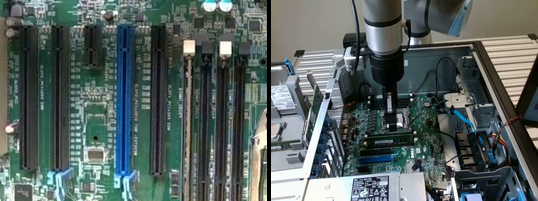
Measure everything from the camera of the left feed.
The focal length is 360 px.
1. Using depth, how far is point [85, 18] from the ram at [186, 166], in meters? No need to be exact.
about 0.11 meters
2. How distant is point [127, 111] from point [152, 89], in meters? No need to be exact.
about 0.02 meters
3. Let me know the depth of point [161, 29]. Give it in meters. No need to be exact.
about 0.21 meters
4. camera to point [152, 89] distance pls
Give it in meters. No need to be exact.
about 0.22 meters
